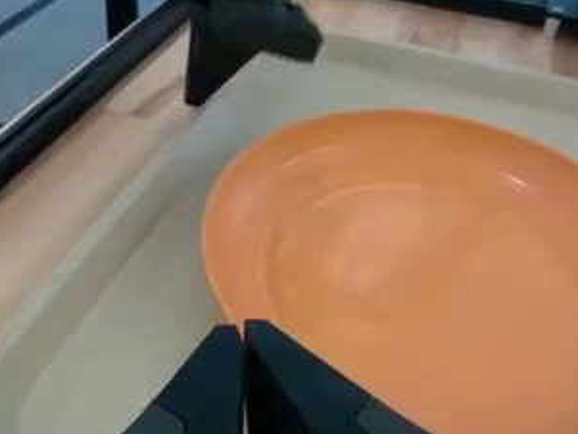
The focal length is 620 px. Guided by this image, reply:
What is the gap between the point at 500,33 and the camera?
637 mm

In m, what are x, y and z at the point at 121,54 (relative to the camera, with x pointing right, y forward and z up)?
(-0.142, 0.518, 0.138)

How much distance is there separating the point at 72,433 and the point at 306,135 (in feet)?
0.74

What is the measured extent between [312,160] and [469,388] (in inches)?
6.31

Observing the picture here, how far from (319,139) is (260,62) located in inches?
6.68

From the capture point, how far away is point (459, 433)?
0.971ft

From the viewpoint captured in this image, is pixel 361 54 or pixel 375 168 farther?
pixel 361 54

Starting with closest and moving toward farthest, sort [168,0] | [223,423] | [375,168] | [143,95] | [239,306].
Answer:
1. [223,423]
2. [239,306]
3. [375,168]
4. [143,95]
5. [168,0]

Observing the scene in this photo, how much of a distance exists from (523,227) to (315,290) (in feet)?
0.44

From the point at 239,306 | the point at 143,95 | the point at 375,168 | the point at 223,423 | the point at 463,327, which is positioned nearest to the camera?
the point at 223,423

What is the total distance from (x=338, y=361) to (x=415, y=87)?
28.5cm

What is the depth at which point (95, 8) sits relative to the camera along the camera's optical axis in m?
2.62

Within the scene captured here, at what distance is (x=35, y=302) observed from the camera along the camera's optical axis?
304 mm

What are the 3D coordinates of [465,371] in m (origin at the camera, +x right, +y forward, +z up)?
(0.085, 0.323, -0.077)

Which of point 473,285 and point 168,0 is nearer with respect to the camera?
point 473,285

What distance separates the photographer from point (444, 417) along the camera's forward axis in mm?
301

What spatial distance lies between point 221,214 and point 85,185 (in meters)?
0.12

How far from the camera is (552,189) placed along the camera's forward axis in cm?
39.7

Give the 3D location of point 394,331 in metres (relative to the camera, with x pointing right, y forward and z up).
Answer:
(0.053, 0.334, -0.060)

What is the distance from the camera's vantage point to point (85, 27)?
97.96 inches

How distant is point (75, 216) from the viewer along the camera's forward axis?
385 millimetres

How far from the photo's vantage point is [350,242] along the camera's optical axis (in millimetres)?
367

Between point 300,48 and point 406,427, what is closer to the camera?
point 406,427
